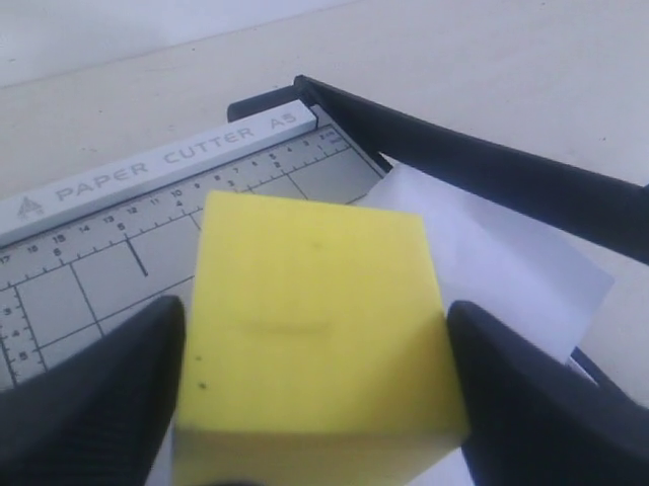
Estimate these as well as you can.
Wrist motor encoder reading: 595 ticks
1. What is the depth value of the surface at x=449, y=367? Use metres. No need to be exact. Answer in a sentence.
From where the picture was taken, the surface at x=449, y=367 is about 0.11 m away.
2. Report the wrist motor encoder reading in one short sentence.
The wrist motor encoder reads 595 ticks.
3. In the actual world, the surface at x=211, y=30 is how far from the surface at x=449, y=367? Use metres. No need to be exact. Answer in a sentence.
The estimated distance from the surface at x=449, y=367 to the surface at x=211, y=30 is 0.33 m.
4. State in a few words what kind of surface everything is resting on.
A pale, light-coloured tabletop
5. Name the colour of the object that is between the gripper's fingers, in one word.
Yellow
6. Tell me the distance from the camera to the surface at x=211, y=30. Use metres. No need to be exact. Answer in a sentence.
The camera sees the surface at x=211, y=30 at a depth of 0.36 m.
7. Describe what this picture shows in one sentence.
A gripper with dark fingers holds a yellow block in front of a paper cutter with a white sheet on it, on a pale surface.
